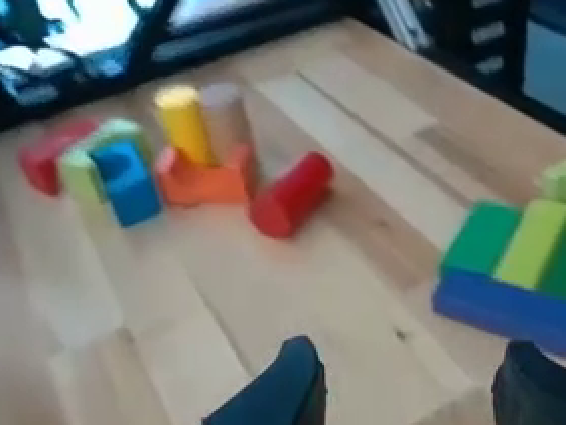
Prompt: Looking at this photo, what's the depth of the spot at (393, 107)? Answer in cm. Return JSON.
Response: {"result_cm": 51.9}

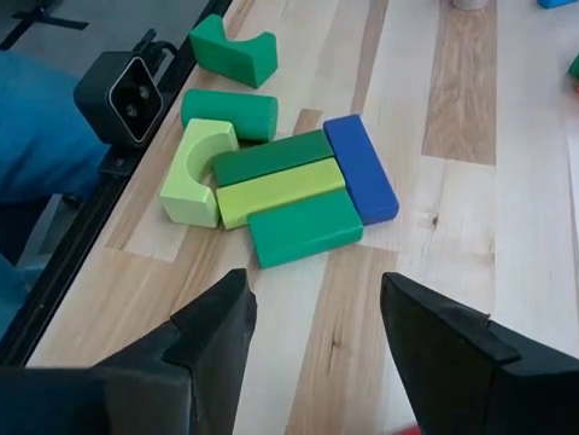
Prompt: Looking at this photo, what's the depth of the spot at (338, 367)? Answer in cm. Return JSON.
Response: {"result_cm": 19.3}

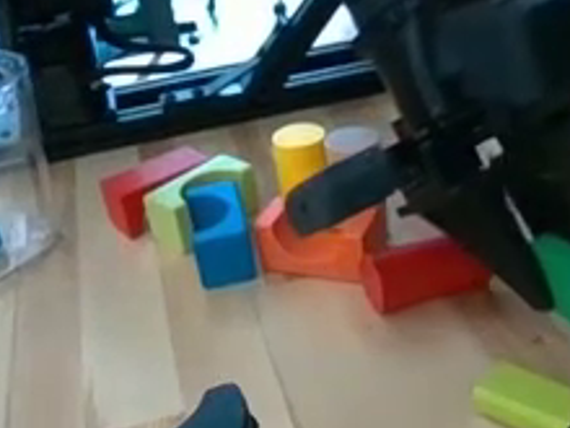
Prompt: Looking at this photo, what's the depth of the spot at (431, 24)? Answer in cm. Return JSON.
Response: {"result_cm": 33.0}

